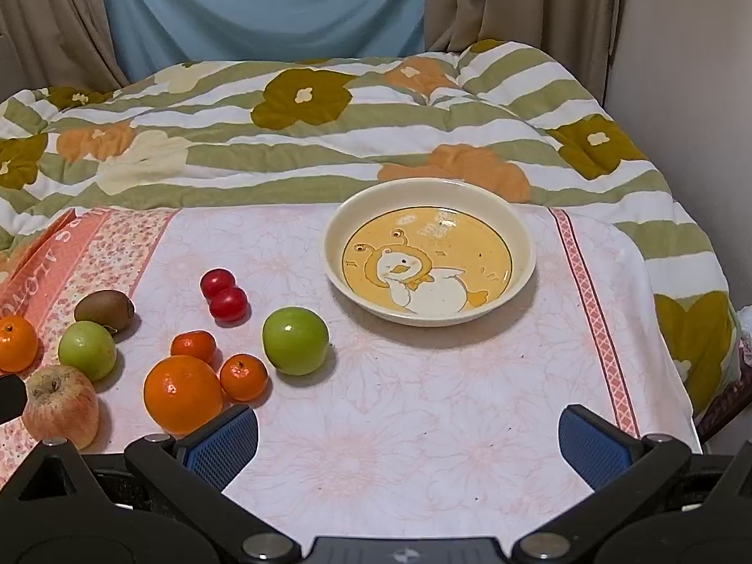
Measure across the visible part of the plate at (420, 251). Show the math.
Physical span ≈ 19.3 cm
Opposite edges: (321, 252), (534, 252)
Span in pixels = 534 − 321 = 213 px
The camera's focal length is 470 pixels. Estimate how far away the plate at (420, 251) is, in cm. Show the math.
Distance = focal length × physical span / span in pixels = 470 × 19.3 / 213 = 42.6 cm
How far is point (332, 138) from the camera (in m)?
0.943
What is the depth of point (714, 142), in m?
0.889
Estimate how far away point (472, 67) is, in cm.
119.4
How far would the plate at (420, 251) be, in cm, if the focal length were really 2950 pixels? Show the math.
Distance = focal length × physical span / span in pixels = 2950 × 19.3 / 213 = 267.3 cm
